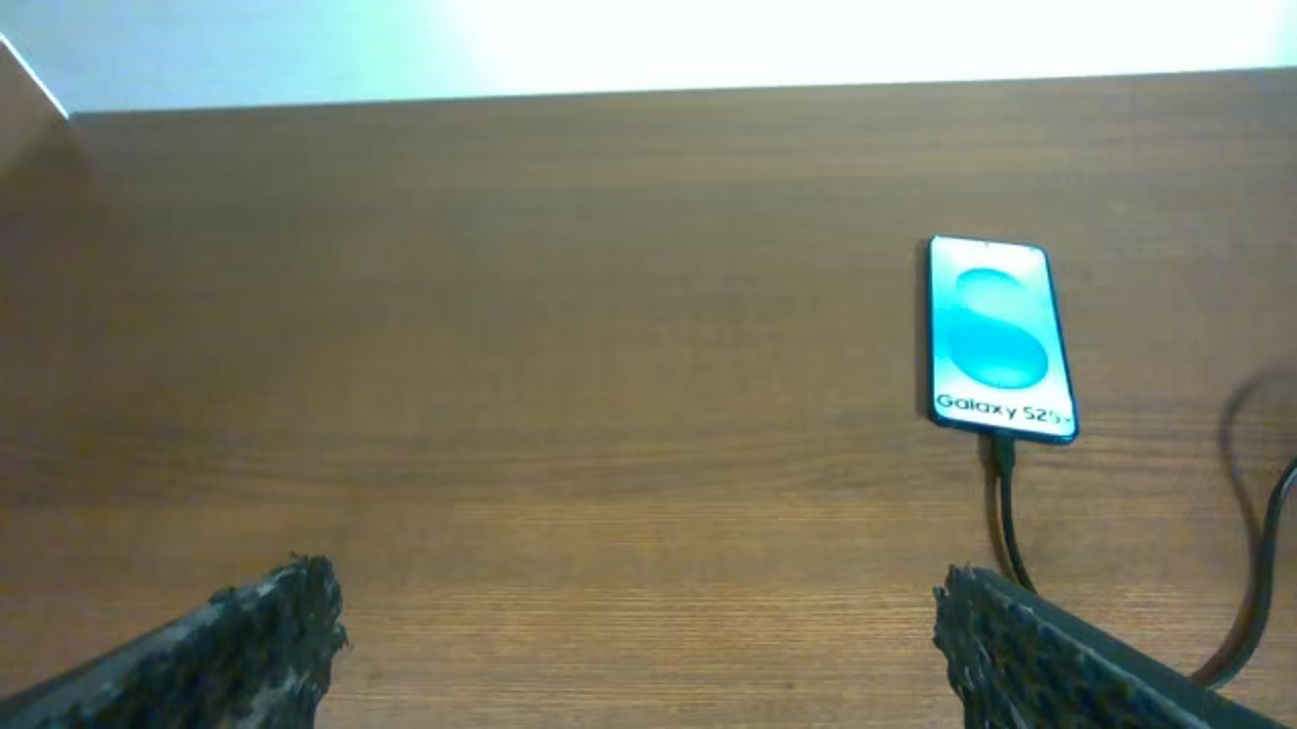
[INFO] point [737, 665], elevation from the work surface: 0.0cm
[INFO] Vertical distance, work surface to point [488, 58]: 3.1cm
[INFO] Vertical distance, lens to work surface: 30.8cm
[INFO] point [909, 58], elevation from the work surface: 1.8cm
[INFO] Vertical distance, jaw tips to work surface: 21.3cm
